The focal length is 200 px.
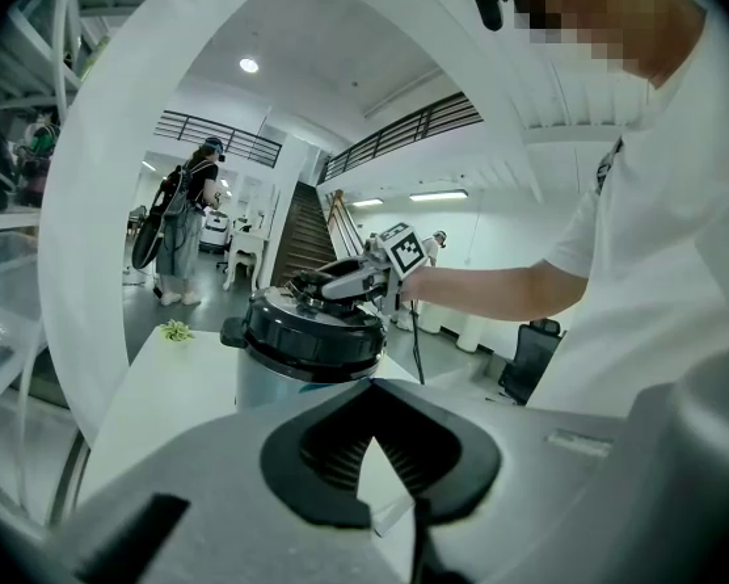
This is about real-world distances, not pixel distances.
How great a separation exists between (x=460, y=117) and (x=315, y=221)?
3536 mm

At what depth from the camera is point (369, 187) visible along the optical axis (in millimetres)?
4240

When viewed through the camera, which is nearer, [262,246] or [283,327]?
[283,327]

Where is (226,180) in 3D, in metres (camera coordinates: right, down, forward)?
(-4.035, -3.227, 4.588)

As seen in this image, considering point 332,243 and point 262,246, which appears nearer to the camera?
point 262,246

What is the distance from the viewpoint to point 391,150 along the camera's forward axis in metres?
3.053

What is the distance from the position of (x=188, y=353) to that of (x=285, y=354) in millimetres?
409

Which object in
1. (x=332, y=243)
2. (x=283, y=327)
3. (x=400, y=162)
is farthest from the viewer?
(x=332, y=243)

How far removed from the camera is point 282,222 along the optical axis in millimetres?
2306

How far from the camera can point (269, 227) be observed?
254.5cm

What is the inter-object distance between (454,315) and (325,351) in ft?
10.810

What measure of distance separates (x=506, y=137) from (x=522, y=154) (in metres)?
0.298

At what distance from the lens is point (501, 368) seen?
236.9 centimetres

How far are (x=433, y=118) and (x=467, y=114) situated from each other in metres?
0.628

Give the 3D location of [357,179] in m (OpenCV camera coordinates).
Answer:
(-0.155, -2.444, 3.920)

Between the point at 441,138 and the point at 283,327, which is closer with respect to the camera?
the point at 283,327

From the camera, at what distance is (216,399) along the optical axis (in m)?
0.325

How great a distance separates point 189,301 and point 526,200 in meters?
4.604

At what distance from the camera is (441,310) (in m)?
3.069

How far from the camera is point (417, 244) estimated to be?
318mm

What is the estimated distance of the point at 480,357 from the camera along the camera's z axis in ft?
8.101

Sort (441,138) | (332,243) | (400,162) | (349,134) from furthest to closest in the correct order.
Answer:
(349,134), (332,243), (400,162), (441,138)

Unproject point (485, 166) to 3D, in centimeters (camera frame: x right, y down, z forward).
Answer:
(167.0, -172.1, 218.2)
